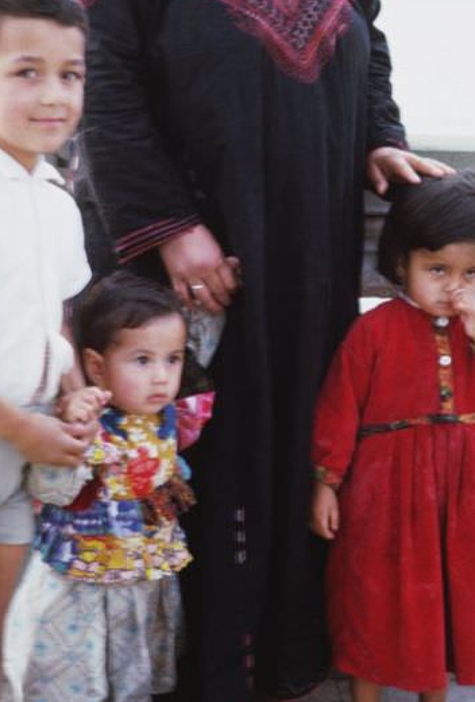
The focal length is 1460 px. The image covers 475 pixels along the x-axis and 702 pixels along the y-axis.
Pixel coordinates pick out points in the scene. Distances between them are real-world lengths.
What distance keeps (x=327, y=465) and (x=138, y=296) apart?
2.04 feet

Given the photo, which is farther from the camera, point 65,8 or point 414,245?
point 414,245

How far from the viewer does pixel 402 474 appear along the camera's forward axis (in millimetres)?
3182

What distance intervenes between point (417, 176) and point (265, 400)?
0.59 meters

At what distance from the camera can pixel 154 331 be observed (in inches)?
111

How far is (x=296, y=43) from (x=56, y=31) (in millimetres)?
630

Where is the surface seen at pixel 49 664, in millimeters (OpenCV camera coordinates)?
(-375, 626, 2928)

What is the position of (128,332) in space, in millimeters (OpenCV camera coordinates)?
(-209, -35, 2824)

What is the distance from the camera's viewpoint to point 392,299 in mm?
3332

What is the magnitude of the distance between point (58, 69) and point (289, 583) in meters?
1.31

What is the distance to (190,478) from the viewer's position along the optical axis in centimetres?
315

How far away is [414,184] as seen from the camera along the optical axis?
3.12 m

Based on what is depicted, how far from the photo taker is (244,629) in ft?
10.5

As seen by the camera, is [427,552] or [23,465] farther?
[427,552]

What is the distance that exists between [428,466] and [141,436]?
68 cm

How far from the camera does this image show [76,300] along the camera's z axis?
9.62ft

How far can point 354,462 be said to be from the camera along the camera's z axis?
127 inches

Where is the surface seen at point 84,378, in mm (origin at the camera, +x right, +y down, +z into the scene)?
(-303, 55, 2904)

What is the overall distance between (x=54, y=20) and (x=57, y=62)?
7cm

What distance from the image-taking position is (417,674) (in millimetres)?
3206
